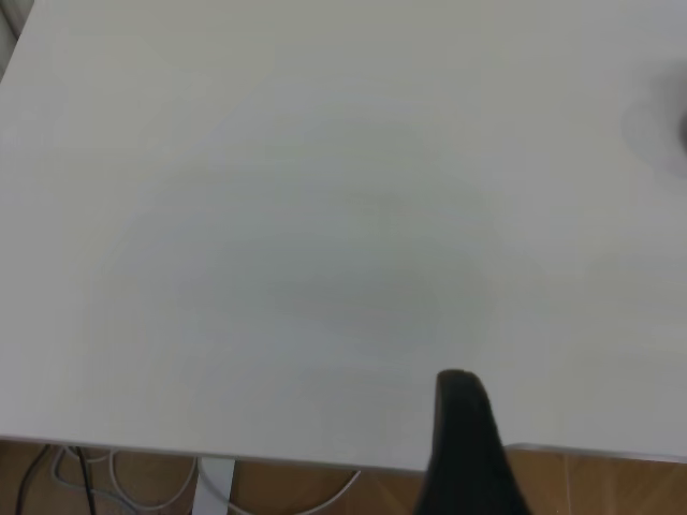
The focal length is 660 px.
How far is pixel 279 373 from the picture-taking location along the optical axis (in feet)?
1.576

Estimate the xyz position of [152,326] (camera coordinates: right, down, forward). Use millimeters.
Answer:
(-147, 46, 492)

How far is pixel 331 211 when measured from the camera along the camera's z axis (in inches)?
21.25

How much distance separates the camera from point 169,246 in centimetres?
52.1

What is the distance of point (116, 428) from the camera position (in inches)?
18.08

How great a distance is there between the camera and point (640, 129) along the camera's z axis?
0.588 metres

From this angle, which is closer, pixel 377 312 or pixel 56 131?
pixel 377 312

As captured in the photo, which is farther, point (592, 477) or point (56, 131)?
point (592, 477)

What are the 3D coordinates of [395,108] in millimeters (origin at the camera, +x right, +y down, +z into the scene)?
(40, -140, 587)

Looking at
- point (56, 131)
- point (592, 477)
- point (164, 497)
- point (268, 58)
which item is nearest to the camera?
point (56, 131)

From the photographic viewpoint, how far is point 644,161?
22.56 inches

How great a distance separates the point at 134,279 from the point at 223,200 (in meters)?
0.095

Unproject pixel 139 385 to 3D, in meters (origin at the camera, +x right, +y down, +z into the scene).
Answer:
(-0.151, 0.086, 0.473)

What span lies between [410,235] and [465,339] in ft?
0.316

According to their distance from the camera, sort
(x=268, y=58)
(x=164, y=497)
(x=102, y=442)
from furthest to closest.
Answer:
(x=164, y=497)
(x=268, y=58)
(x=102, y=442)

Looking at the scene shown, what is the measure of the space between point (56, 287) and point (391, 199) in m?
0.270

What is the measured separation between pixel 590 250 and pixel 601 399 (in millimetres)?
122

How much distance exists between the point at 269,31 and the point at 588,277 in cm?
36.2

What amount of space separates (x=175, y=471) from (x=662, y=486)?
1.039 metres

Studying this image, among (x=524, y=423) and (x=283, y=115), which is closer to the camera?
(x=524, y=423)

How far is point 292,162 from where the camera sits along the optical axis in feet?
1.833

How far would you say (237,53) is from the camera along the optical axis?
607 mm

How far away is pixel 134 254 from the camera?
516mm
